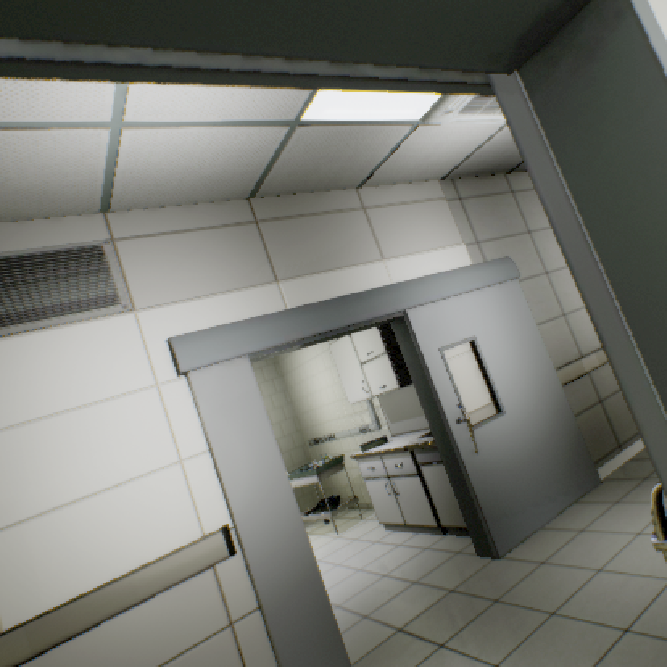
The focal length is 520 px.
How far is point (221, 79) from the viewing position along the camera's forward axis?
765mm

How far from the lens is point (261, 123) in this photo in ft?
10.1

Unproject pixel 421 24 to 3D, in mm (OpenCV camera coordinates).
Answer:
(131, -455, 726)

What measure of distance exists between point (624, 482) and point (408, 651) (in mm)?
2559

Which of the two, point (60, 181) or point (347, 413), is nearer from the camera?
point (60, 181)

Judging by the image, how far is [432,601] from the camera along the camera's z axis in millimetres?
3837

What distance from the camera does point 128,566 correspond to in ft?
10.3

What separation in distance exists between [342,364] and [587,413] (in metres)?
2.82

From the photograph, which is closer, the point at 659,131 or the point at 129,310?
the point at 659,131

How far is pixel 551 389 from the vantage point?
475 centimetres

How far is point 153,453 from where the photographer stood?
131 inches

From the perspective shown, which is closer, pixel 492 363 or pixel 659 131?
pixel 659 131

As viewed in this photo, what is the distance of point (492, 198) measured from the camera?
5.24 meters

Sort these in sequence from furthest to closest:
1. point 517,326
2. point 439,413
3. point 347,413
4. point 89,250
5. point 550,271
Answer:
point 347,413 → point 550,271 → point 517,326 → point 439,413 → point 89,250

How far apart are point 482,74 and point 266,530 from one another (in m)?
3.04

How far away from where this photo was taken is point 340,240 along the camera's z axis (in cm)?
430

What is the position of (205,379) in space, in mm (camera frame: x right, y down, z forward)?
(-799, 285, 3476)

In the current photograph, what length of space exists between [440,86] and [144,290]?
2963 mm

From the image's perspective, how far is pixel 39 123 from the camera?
2.54 meters

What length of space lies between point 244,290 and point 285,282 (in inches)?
13.1

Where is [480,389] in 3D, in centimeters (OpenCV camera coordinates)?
(133, 49, 450)

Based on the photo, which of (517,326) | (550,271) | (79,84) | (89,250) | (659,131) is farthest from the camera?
(550,271)

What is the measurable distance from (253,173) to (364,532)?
4622 mm
